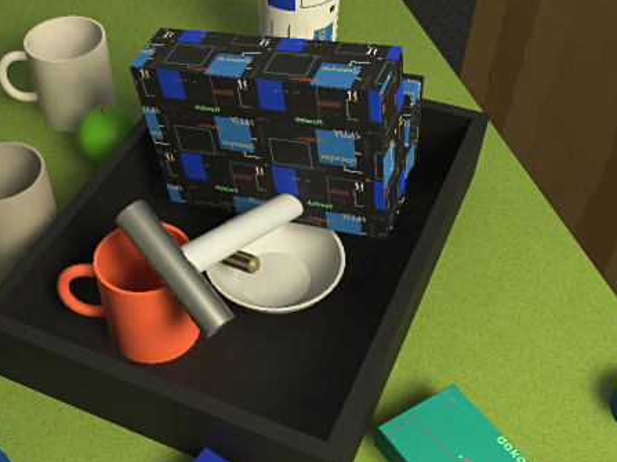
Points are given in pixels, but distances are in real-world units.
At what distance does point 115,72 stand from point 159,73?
32.0 centimetres

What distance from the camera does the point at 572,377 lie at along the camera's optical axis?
0.67m

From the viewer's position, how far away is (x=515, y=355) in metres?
0.68

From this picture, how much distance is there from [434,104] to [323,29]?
0.552 ft

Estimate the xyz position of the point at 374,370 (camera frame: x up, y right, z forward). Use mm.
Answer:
(-99, 47, 575)

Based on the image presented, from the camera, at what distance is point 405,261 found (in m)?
0.75

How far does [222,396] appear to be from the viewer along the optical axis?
0.64 m

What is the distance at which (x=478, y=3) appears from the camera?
1524 mm

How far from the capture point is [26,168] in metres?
0.72

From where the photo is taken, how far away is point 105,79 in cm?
85.3

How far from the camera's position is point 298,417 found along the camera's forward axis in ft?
2.05

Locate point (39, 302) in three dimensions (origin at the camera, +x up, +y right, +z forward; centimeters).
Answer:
(-6.0, -22.7, 65.5)
